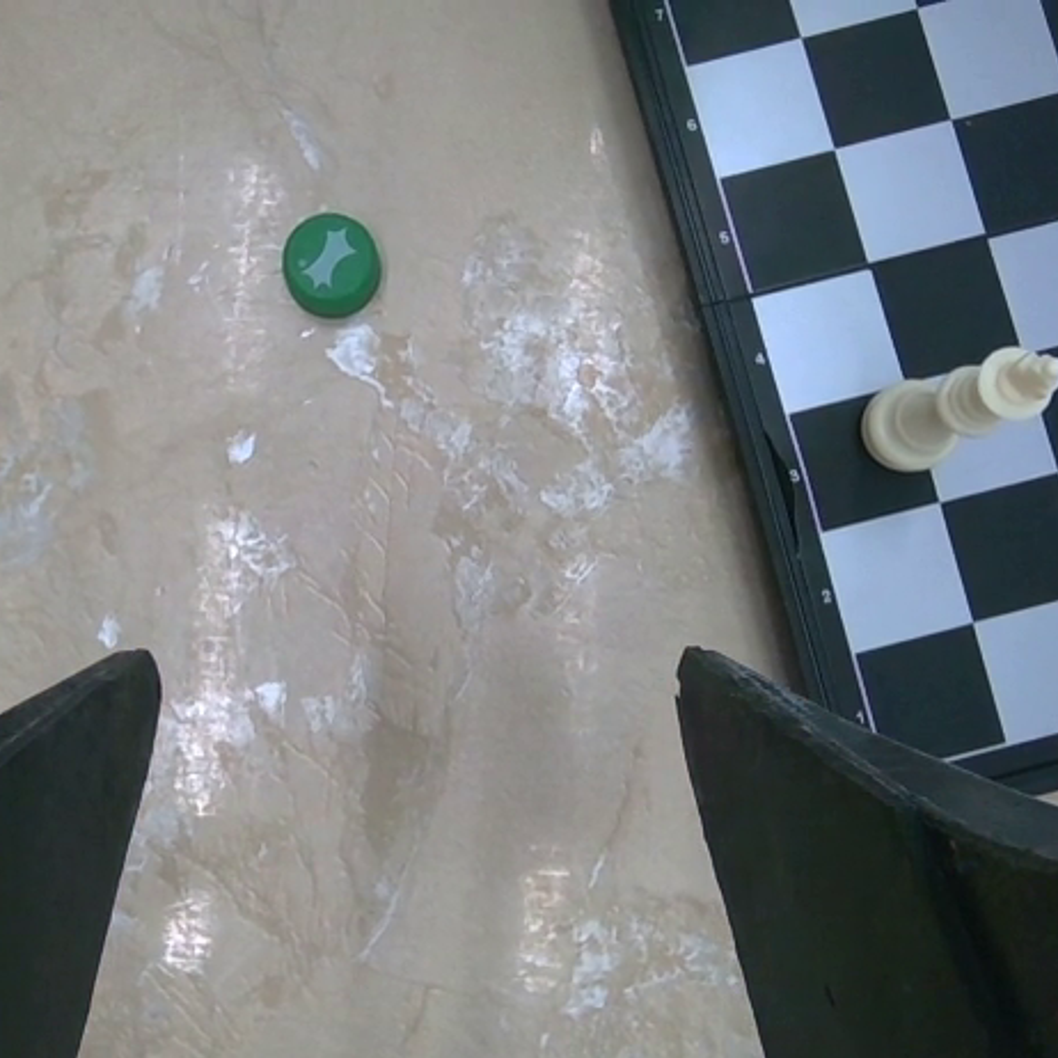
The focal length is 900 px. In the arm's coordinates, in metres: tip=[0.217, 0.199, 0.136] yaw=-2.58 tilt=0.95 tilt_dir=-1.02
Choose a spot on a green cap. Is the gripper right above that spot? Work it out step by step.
Green cap: pixel (330, 257)
Spot straight below the gripper: (418, 654)
Gap right in the picture ≈ -0.026 m
Gap up in the picture ≈ 0.119 m
Picture right, in the arm's axes = (cos(yaw), sin(yaw)) = (cos(-2.58), sin(-2.58)) = (-0.846, -0.533)
Picture up, in the arm's axes = (-sin(yaw), cos(yaw)) = (0.533, -0.846)
Move = gap right × picture right + gap up × picture up = -0.026 × (-0.846, -0.533) + 0.119 × (0.533, -0.846) = (0.085, -0.087) m
Target = tip + move = (0.217, 0.199) + (0.085, -0.087) = (0.302, 0.112) m
Length of the move = √(0.085² + (-0.087)²) = 0.122 m
Lined up (within 0.02 m)? 0.122 ≥ 0.02, so no
